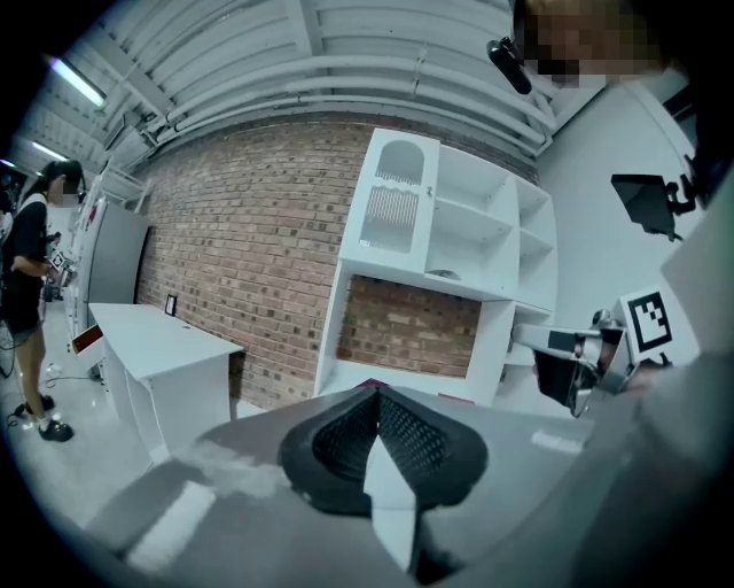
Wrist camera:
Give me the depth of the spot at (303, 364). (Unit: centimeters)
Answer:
86.2 cm
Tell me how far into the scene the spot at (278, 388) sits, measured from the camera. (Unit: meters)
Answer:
0.854 m
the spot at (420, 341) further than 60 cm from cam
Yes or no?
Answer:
yes
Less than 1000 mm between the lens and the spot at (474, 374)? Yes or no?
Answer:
yes
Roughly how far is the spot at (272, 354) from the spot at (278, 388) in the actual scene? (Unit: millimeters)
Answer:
206 mm
